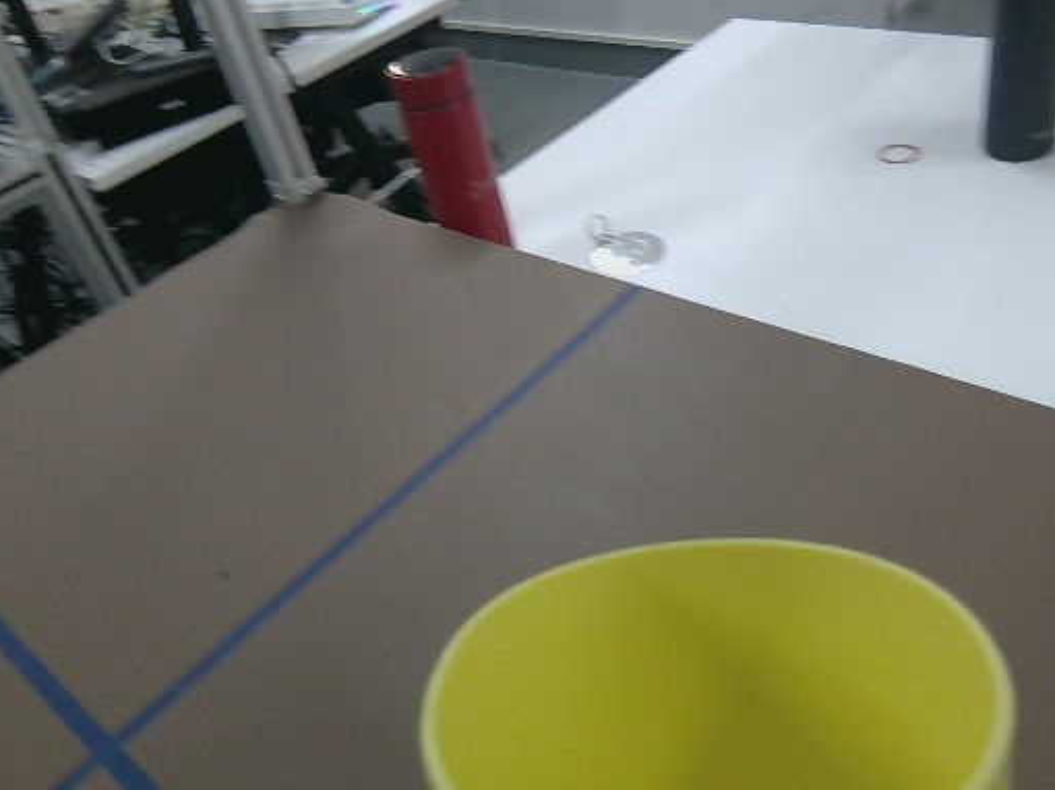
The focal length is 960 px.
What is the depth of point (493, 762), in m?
0.138
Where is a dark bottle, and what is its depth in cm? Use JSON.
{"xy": [1027, 34], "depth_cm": 84.2}
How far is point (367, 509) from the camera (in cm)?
52.4
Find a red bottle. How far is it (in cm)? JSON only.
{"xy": [454, 149], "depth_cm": 73.6}
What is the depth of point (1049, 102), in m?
0.868
